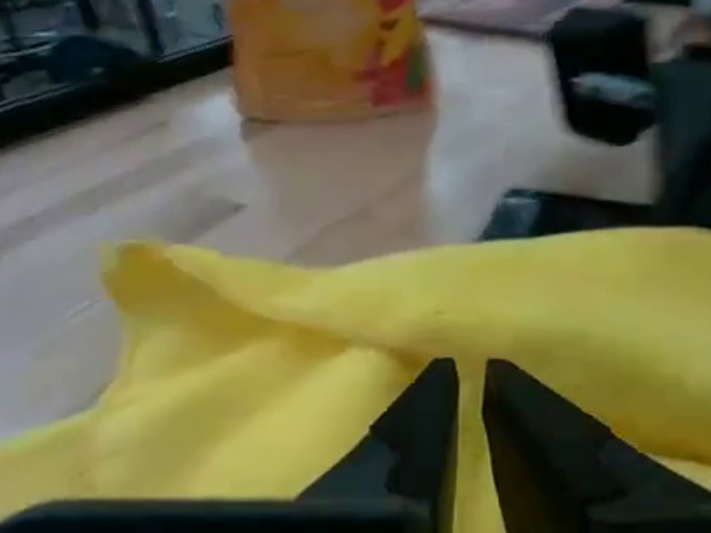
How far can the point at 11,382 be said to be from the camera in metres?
0.201

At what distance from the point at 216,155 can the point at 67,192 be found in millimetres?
81

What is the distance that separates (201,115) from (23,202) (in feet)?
0.435

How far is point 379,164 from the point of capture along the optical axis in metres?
0.312

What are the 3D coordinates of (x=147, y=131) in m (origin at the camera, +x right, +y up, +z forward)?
(-0.136, 0.089, 0.393)

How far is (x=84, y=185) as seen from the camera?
1.081ft

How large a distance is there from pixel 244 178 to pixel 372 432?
260 mm

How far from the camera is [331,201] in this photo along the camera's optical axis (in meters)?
0.283

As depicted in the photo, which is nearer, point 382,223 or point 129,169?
point 382,223

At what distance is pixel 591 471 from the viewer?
0.060m

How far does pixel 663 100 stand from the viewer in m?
0.211

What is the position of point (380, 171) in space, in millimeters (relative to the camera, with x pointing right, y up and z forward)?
(14, 50, 304)

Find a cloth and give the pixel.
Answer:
[589,330]

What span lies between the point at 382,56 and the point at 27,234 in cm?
21.3

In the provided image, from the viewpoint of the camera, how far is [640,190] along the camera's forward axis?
0.258 m

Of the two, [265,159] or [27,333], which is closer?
[27,333]

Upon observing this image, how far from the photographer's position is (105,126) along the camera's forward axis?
406 millimetres

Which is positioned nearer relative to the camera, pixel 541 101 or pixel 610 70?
pixel 610 70
